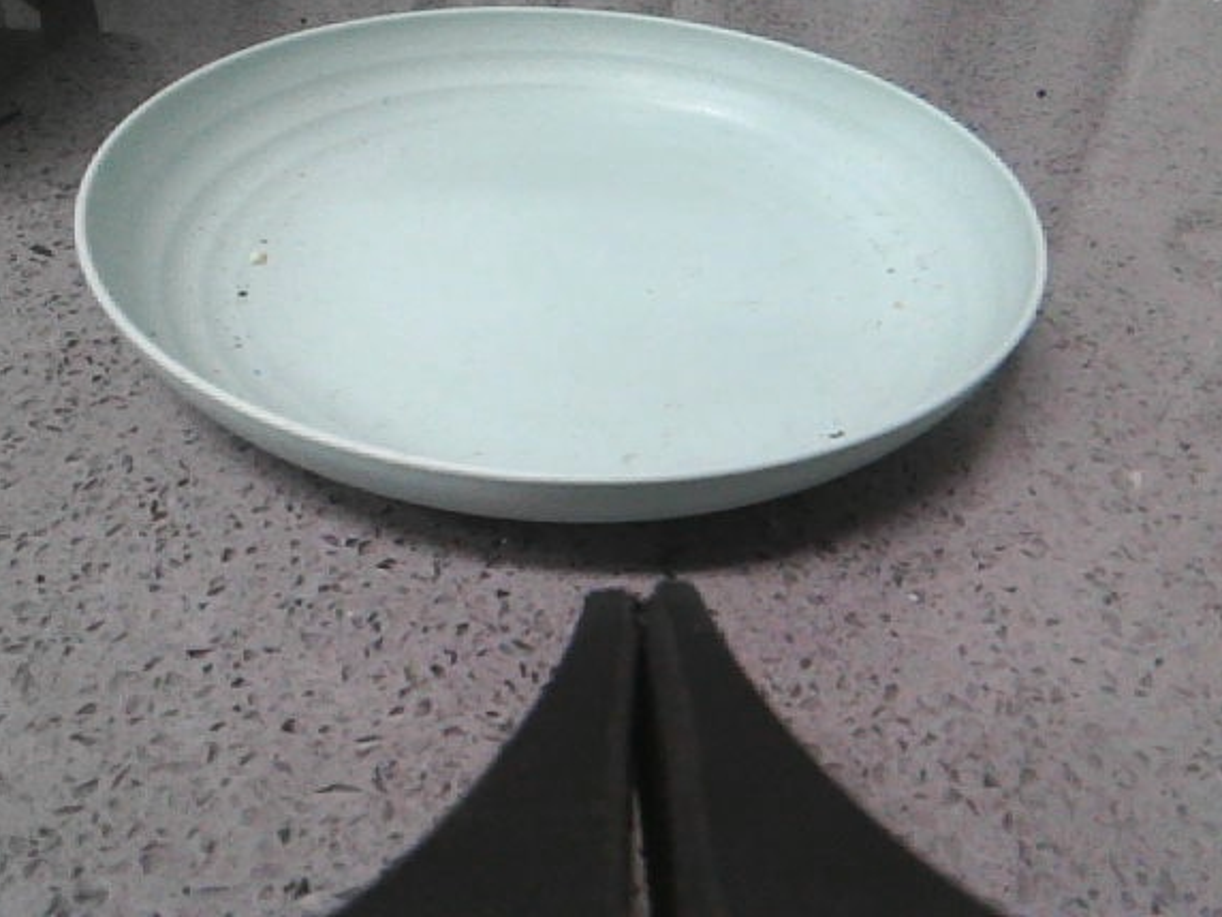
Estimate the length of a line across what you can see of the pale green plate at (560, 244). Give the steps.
Real span ≈ 18.7 cm
Opposite edges: (80, 265), (1045, 265)
Apparent span = 1045 - 80 = 965 px
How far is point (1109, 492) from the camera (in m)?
0.209
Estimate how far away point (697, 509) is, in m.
0.175
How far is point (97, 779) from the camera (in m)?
0.147
